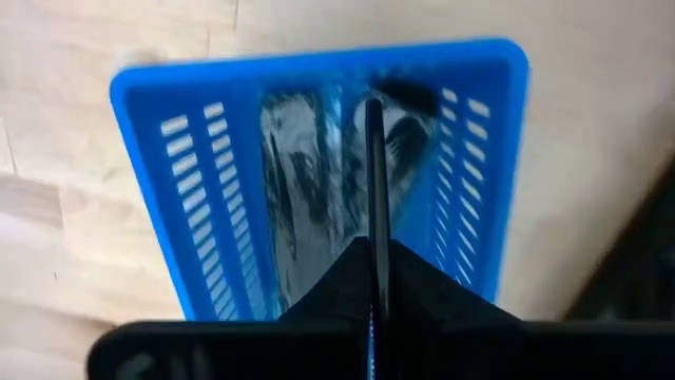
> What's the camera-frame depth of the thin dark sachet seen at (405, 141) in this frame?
about 0.152 metres
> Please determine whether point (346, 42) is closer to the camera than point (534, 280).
yes
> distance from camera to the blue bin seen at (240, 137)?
about 0.159 metres
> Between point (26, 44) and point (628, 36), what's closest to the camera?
point (628, 36)
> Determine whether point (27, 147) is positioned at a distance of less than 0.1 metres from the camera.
no
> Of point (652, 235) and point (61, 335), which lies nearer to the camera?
point (652, 235)
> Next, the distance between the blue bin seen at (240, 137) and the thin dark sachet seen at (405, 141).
about 0.075 metres
